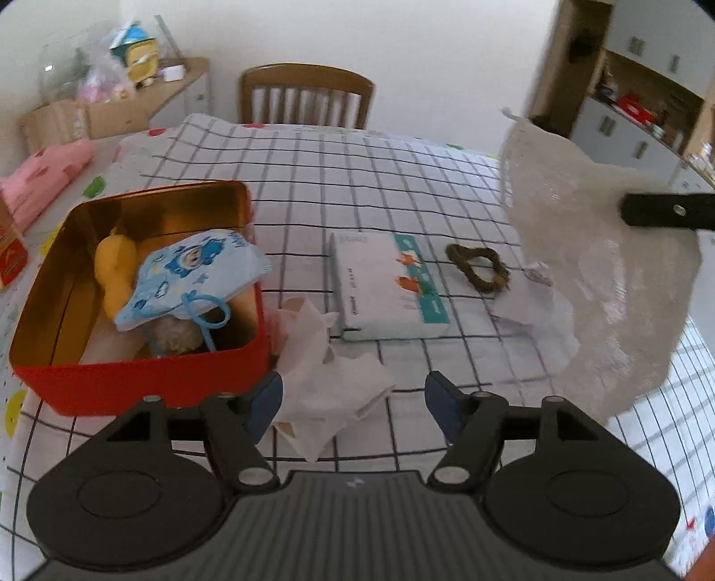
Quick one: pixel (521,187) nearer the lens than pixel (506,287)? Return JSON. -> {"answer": true}
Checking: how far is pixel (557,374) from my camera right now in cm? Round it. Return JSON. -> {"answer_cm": 26}
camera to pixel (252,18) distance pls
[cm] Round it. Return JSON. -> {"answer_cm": 79}
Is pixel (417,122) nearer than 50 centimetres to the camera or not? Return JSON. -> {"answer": false}
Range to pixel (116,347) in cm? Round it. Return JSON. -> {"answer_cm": 18}
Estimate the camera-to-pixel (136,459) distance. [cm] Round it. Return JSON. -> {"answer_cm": 6}
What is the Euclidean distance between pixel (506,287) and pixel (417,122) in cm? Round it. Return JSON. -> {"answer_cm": 110}
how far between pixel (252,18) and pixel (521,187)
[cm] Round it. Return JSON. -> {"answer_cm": 115}
